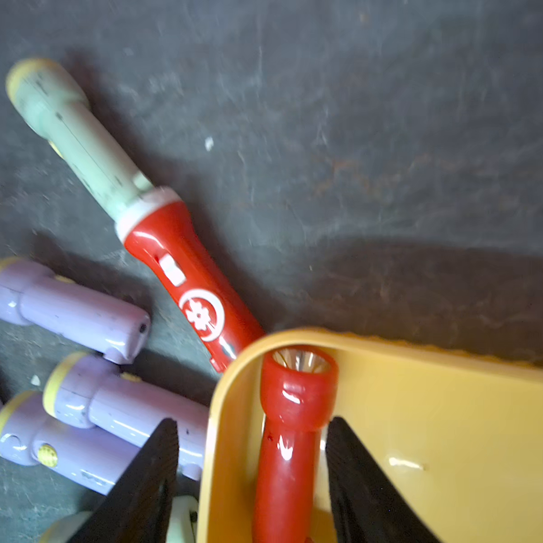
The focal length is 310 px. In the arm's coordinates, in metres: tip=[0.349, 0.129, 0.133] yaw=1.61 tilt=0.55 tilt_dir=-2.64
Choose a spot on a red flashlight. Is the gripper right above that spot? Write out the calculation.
Red flashlight: at (299, 372)
Going straight down, the gripper lands at: (284, 369)
Offset right in the picture: about 0.008 m
Offset up in the picture: about -0.001 m
Picture right, in the arm's axes = (cos(yaw), sin(yaw)) = (cos(1.61), sin(1.61)) = (-0.039, 0.999)
Picture up, in the arm's axes = (-sin(yaw), cos(yaw)) = (-0.999, -0.039)
Move = offset right * picture right + offset up * picture up = 0.008 * (-0.039, 0.999) + (-0.001) * (-0.999, -0.039) = (0.001, 0.008) m
Target = tip + move = (0.349, 0.129) + (0.001, 0.008) = (0.350, 0.137) m
Length of the move = sqrt(0.001^2 + 0.008^2) = 0.008 m
Lined up (within 0.02 m)? 0.008 < 0.02, so yes
